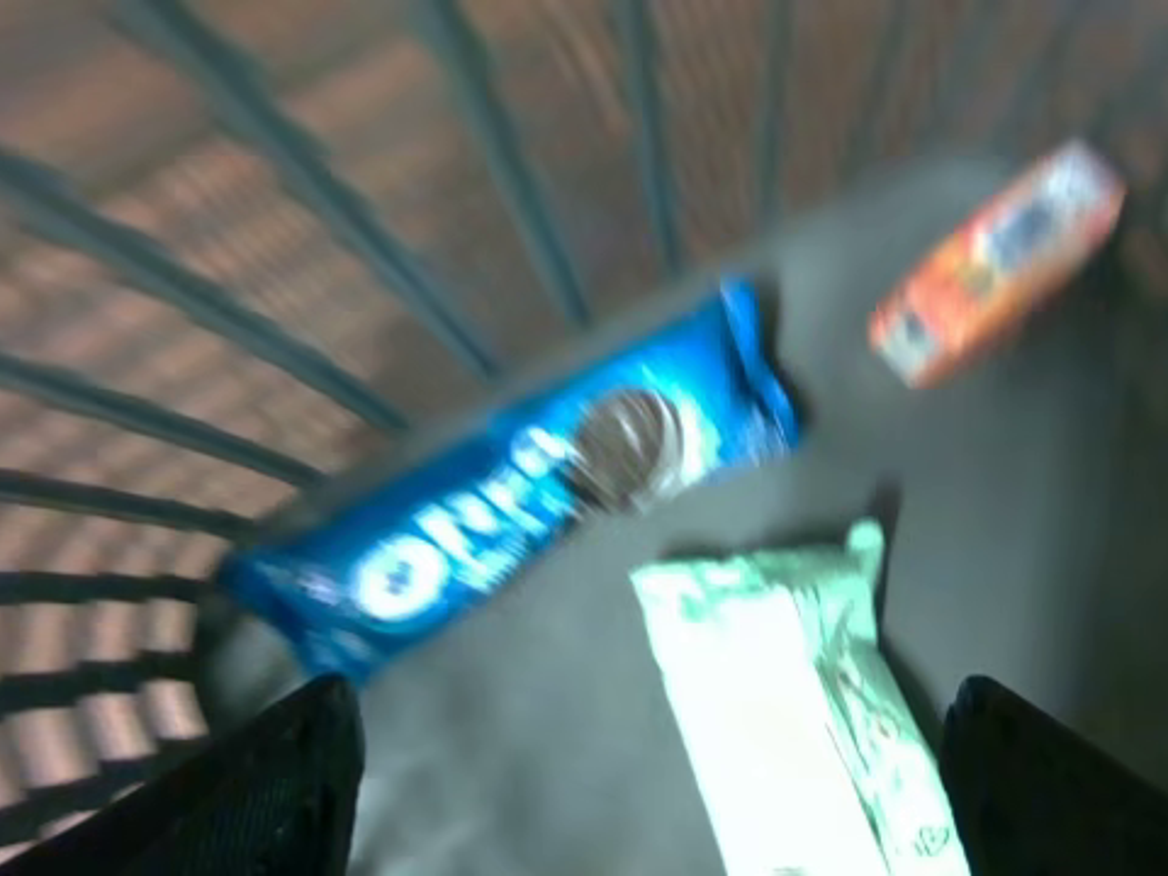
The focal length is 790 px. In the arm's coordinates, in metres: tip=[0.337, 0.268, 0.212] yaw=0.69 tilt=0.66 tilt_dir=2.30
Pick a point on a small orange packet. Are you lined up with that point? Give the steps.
Small orange packet: pixel (1008, 259)
Where the gripper would land if it went straight down: (656, 644)
Gap right in the image ≈ 0.109 m
Gap up in the image ≈ 0.120 m
Image right, in the arm's axes = (cos(yaw), sin(yaw)) = (cos(0.69), sin(0.69)) = (0.771, 0.637)
Image up, in the arm's axes = (-sin(yaw), cos(yaw)) = (-0.637, 0.771)
Move = gap right × image right + gap up × image up = 0.109 × (0.771, 0.637) + 0.120 × (-0.637, 0.771) = (0.008, 0.162) m
New position = tip + move = (0.337, 0.268) + (0.008, 0.162) = (0.345, 0.430) m
Distance to move = √(0.008² + 0.162²) = 0.162 m
Lined up (within 0.02 m)? 0.162 ≥ 0.02, so no
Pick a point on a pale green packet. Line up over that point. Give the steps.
Pale green packet: pixel (813, 762)
Where the gripper would land if it went straight down: (656, 644)
Gap right in the image ≈ 0.049 m
Gap up in the image ≈ -0.034 m
Image right, in the arm's axes = (cos(yaw), sin(yaw)) = (cos(0.69), sin(0.69)) = (0.771, 0.637)
Image up, in the arm's axes = (-sin(yaw), cos(yaw)) = (-0.637, 0.771)
Move = gap right × image right + gap up × image up = 0.049 × (0.771, 0.637) + (-0.034) × (-0.637, 0.771) = (0.059, 0.005) m
New position = tip + move = (0.337, 0.268) + (0.059, 0.005) = (0.396, 0.273) m
Distance to move = √(0.059² + 0.005²) = 0.059 m
Lined up before moving (within 0.02 m)? 0.059 ≥ 0.02, so no
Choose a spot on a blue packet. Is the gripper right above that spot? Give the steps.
Blue packet: pixel (677, 412)
Where the gripper would land if it went straight down: (656, 644)
Gap right in the image ≈ 0.007 m
Gap up in the image ≈ 0.076 m
Image right, in the arm's axes = (cos(yaw), sin(yaw)) = (cos(0.69), sin(0.69)) = (0.771, 0.637)
Image up, in the arm's axes = (-sin(yaw), cos(yaw)) = (-0.637, 0.771)
Move = gap right × image right + gap up × image up = 0.007 × (0.771, 0.637) + 0.076 × (-0.637, 0.771) = (-0.043, 0.063) m
New position = tip + move = (0.337, 0.268) + (-0.043, 0.063) = (0.294, 0.331) m
Distance to move = √((-0.043)² + 0.063²) = 0.076 m
Lined up (within 0.02 m)? 0.076 ≥ 0.02, so no
